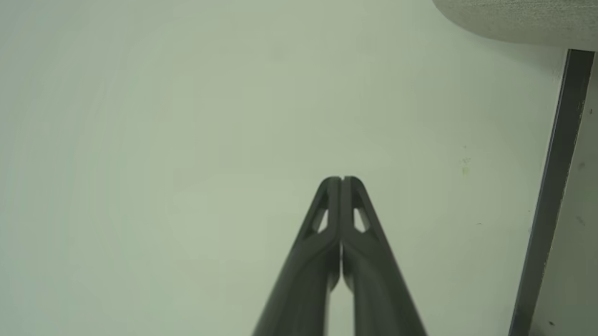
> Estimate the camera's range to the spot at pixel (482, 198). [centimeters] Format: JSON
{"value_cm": 64.1}
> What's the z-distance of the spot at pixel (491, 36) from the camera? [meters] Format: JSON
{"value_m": 0.365}
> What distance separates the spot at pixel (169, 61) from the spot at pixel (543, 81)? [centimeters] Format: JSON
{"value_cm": 60.9}
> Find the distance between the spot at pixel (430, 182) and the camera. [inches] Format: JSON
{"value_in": 24.7}
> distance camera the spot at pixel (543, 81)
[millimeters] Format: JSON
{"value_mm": 546}
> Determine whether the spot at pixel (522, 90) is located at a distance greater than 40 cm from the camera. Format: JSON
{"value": true}
